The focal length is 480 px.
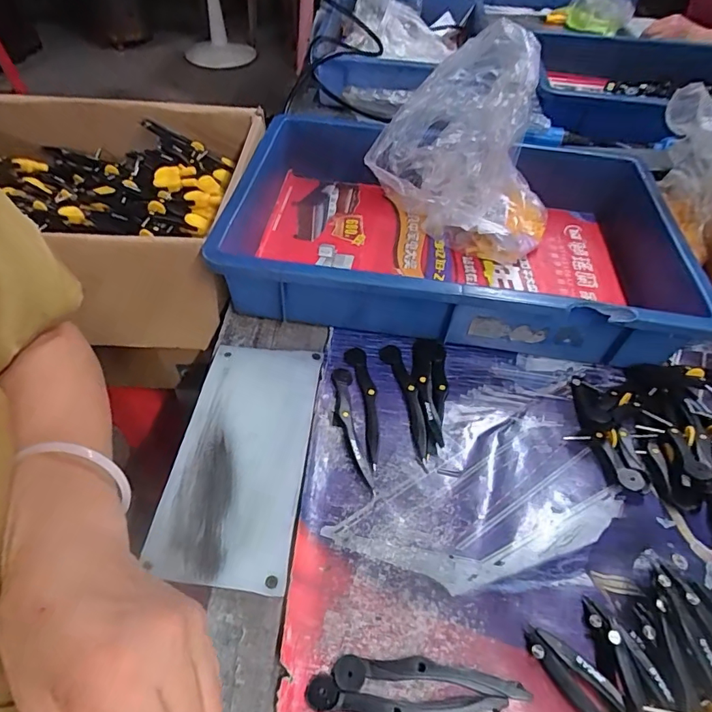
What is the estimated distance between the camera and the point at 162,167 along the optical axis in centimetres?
52.9

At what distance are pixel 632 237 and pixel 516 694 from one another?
0.58 meters

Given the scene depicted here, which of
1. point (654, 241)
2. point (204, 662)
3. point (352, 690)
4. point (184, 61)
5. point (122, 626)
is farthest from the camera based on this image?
point (184, 61)

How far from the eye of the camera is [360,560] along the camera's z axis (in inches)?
12.62

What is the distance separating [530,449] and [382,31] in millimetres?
776

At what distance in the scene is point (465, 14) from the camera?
905 mm

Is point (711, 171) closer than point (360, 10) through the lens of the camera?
Yes

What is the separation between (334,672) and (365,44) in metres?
0.86

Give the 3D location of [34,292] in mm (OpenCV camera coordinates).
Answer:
(-185, -36, 274)

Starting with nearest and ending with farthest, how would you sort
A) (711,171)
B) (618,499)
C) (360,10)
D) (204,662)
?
(204,662) → (618,499) → (711,171) → (360,10)

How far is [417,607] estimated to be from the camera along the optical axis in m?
0.30

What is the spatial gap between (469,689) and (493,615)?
0.04m

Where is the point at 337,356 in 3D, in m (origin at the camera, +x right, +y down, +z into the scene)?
(-0.017, 0.001, 0.432)

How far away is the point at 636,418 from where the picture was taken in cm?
38.9

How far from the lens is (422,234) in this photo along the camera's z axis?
552 mm

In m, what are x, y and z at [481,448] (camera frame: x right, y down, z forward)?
(0.100, 0.074, 0.384)

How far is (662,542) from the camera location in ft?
1.12

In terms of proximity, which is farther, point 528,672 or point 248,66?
point 248,66

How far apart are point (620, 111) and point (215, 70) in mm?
2098

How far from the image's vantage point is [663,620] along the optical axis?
29.0 cm

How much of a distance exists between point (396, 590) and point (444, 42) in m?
0.88

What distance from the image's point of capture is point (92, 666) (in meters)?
0.17

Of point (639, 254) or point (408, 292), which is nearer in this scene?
point (408, 292)
